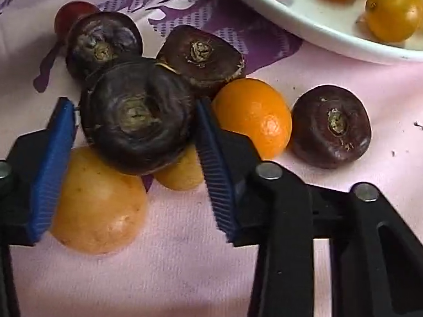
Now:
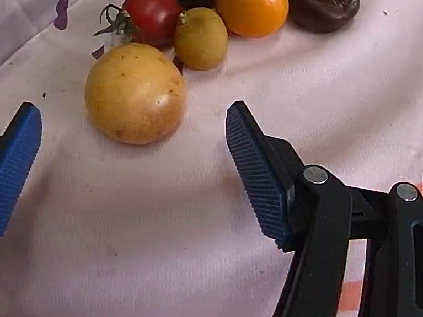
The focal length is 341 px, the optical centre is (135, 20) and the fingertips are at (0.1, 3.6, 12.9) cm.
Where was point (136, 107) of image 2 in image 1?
[86, 226]
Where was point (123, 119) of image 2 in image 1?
[70, 233]
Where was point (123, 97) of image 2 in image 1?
[75, 213]
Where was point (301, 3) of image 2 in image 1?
[306, 134]
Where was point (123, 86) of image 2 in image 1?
[77, 202]
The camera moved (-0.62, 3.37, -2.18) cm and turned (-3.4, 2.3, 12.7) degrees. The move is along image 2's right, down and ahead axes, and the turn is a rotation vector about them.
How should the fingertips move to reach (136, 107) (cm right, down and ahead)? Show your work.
In image 1: (86, 226)
Lens distortion: too large to triangulate
Depth by eye ≈ 12.5 cm
Right of the camera = (x - centre x) * depth / focal length = (136 - 135) * 12.5 / 341 = 0.0 cm
Down from the camera = (y - centre y) * depth / focal length = (107 - 20) * 12.5 / 341 = 3.2 cm
From the fingertips = (right, down, depth) - fingertips = (0.0, 3.2, 12.5) - (0.1, 3.6, 12.9) = (-0.1, -0.4, -0.4) cm
If I closed now, would that point be between the fingertips? yes
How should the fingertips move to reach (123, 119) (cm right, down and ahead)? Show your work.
In image 1: (70, 233)
Lens distortion: too large to triangulate
Depth by eye ≈ 12.5 cm
Right of the camera = (x - centre x) * depth / focal length = (123 - 135) * 12.5 / 341 = -0.4 cm
Down from the camera = (y - centre y) * depth / focal length = (119 - 20) * 12.5 / 341 = 3.6 cm
From the fingertips = (right, down, depth) - fingertips = (-0.4, 3.6, 12.5) - (0.1, 3.6, 12.9) = (-0.5, 0.0, -0.4) cm
If I closed now, would that point be between the fingertips? yes
